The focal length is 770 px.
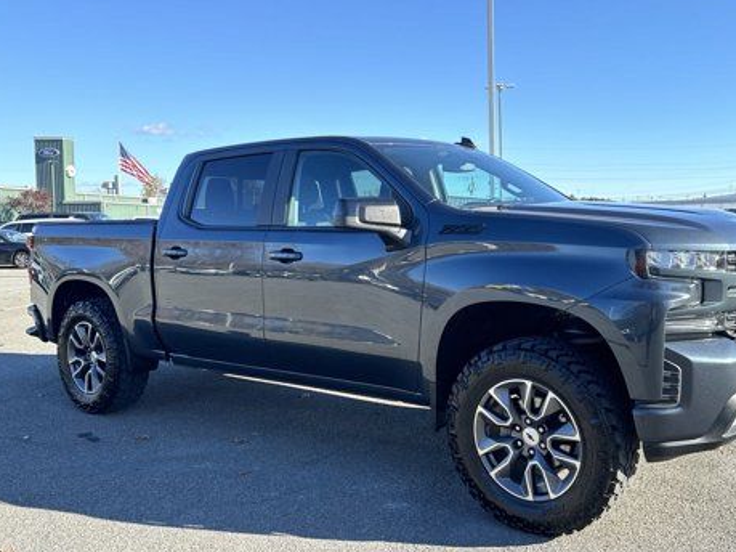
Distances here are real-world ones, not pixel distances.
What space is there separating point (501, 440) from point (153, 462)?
7.44 ft

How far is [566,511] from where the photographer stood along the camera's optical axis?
351 centimetres

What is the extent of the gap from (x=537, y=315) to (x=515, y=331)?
0.23 m

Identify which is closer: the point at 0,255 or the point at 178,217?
the point at 178,217

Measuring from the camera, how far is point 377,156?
4.38m

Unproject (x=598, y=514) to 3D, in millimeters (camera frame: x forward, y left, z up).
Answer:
(3488, -1059, -1092)

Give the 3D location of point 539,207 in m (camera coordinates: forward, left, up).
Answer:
(4.03, -0.91, 0.36)

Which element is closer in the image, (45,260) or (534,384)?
(534,384)

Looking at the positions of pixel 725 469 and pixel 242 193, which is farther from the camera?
pixel 242 193

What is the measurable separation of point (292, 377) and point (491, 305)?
4.95 ft

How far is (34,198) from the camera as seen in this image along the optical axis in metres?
58.7

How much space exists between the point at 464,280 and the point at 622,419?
99cm

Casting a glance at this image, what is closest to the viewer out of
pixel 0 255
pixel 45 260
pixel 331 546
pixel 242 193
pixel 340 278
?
pixel 331 546

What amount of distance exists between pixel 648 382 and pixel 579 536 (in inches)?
33.8

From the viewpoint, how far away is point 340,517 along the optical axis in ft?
12.8

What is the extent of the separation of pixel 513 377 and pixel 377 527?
3.25 feet

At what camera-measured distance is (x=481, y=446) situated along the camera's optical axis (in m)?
3.77

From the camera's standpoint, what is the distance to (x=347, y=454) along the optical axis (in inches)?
192

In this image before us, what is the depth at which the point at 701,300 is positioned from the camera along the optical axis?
10.8ft

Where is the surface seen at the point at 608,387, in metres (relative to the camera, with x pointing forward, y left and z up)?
(3.47, -1.10, -0.51)

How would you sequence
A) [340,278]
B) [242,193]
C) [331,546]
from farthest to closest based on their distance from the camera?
[242,193]
[340,278]
[331,546]

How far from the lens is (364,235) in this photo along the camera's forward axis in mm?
4272

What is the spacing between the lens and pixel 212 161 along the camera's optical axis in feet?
18.0
